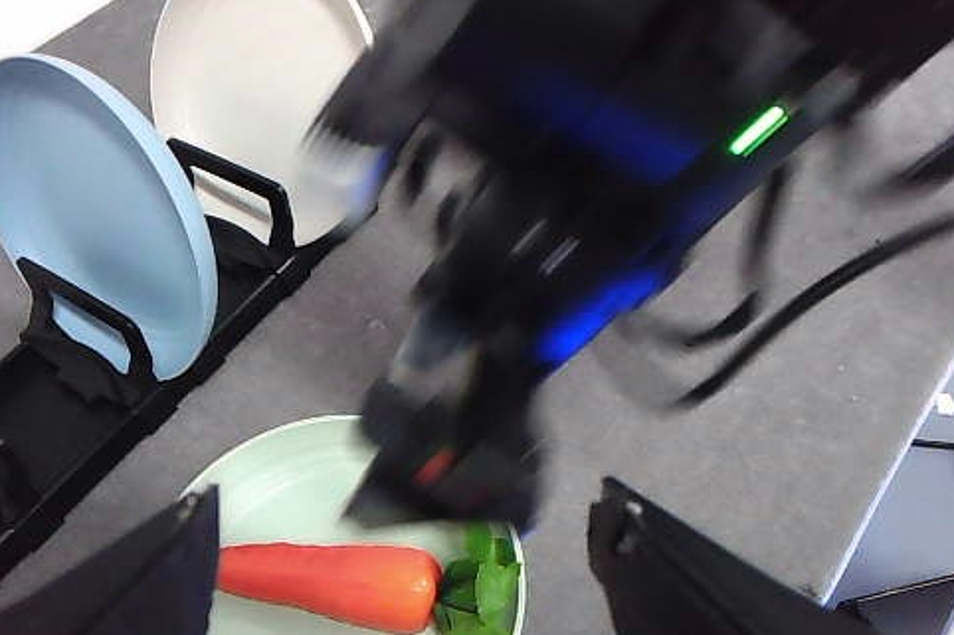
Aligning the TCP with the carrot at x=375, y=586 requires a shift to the left.
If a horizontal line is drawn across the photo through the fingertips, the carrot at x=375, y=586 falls below it.
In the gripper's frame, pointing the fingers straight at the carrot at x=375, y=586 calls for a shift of 0.7in to the left and 8.1in down.
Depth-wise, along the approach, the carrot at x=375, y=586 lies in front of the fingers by 10.2in.
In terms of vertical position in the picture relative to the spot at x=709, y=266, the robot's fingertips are further down.
